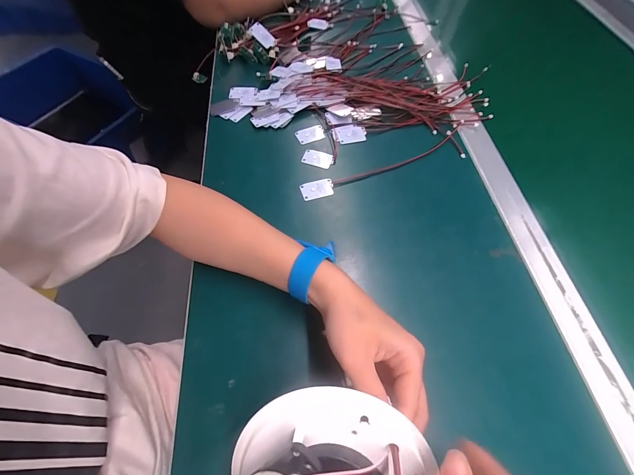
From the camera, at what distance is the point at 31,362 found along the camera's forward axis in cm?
20.1

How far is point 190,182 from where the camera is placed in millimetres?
281

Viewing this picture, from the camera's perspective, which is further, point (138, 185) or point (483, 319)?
point (483, 319)

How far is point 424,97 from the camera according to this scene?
437mm

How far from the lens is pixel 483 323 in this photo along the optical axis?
0.28 m

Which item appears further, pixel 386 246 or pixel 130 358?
pixel 130 358

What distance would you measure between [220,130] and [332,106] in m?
0.16

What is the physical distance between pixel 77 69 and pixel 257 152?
134.9 cm

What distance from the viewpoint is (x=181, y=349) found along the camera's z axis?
16.68 inches

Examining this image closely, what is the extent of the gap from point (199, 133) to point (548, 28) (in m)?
0.88

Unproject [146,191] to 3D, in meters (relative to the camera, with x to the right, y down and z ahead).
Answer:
(-0.146, -0.040, 0.252)

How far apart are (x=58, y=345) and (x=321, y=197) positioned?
267mm

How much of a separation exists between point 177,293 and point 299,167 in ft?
1.48

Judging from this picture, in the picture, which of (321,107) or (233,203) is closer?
(233,203)

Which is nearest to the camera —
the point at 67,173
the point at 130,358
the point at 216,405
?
the point at 67,173

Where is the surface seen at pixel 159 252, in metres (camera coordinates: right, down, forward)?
(-0.333, 0.032, 0.621)

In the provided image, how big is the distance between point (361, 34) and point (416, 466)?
59.6cm

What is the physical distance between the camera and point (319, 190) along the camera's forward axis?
0.35 m

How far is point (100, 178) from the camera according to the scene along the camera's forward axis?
0.742 feet

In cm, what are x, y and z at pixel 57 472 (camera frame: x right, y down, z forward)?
(-18.7, 16.9, 21.2)

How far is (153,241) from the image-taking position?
2.001ft

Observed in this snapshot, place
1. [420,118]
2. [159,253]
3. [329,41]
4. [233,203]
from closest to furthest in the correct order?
[233,203]
[420,118]
[329,41]
[159,253]

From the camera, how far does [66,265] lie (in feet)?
0.82
